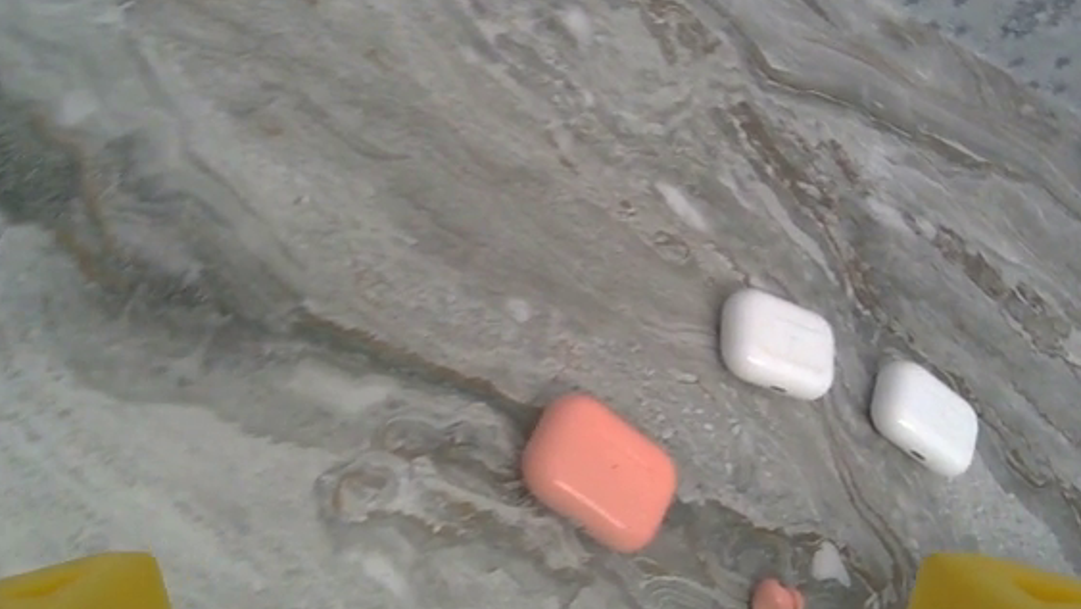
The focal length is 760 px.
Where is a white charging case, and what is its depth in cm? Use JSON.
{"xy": [778, 344], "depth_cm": 34.0}
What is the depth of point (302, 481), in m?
0.251
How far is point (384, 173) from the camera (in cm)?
30.9
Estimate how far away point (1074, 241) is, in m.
0.532
